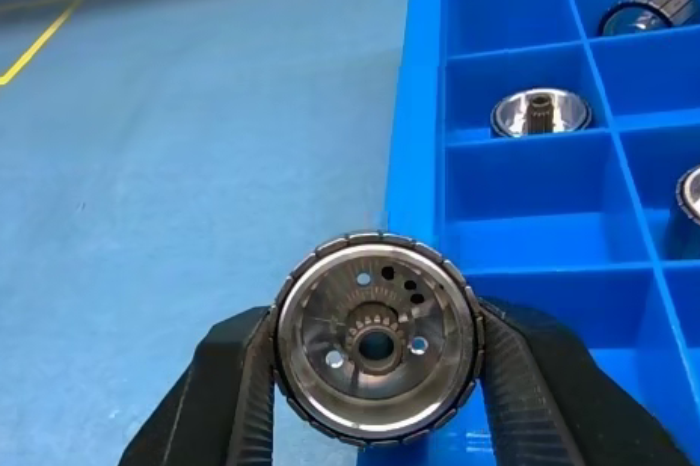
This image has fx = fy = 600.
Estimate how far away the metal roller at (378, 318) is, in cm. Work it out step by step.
True span ≈ 3.6 cm
Opposite edges: (378, 234), (378, 442)
Apparent span = 442 - 234 = 208 px
Depth = focal length × true span / apparent span = 600 × 3.6 / 208 = 10.4 cm
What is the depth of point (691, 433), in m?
0.116
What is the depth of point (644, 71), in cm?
22.2
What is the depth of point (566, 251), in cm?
19.8
